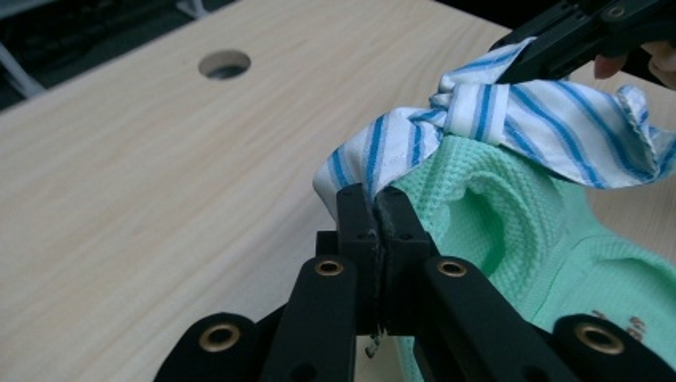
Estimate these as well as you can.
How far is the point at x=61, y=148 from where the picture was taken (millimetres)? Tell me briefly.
The camera is 264 millimetres from the point at x=61, y=148.
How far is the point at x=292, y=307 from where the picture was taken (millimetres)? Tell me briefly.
The camera is 59 millimetres from the point at x=292, y=307.
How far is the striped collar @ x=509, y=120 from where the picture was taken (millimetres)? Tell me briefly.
The camera is 111 millimetres from the striped collar @ x=509, y=120.
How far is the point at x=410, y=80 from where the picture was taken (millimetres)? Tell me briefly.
The camera is 328 millimetres from the point at x=410, y=80.
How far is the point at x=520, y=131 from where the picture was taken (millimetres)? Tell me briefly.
The camera is 109 millimetres from the point at x=520, y=131.
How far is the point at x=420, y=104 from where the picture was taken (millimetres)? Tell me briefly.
The camera is 308 millimetres from the point at x=420, y=104.
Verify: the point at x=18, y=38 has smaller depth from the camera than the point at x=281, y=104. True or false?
false
